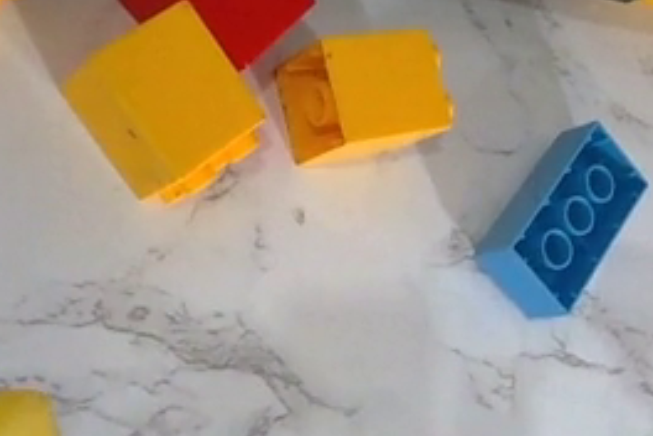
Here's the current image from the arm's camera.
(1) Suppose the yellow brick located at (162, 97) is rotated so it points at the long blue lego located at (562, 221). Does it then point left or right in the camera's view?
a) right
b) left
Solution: a
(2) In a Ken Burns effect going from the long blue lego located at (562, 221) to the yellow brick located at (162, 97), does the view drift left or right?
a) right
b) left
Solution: b
